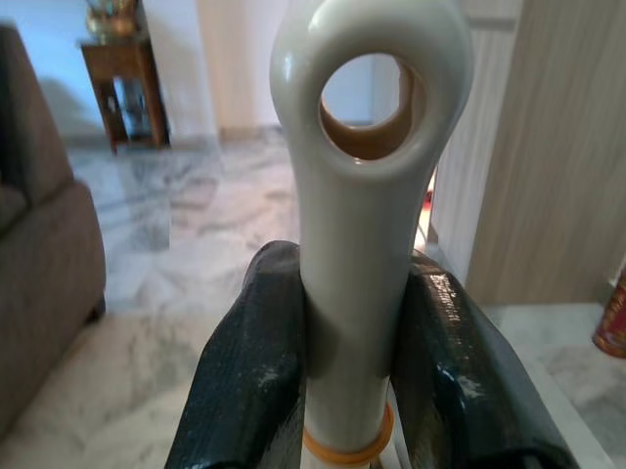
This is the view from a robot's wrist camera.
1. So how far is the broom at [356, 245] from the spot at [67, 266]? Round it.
About 1.04 metres.
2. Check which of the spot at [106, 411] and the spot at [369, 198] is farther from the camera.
The spot at [106, 411].
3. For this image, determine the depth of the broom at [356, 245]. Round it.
About 0.06 metres.
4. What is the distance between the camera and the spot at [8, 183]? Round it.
About 0.87 metres.
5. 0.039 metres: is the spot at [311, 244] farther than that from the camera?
Yes.
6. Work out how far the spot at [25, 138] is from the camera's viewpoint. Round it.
About 0.86 metres.
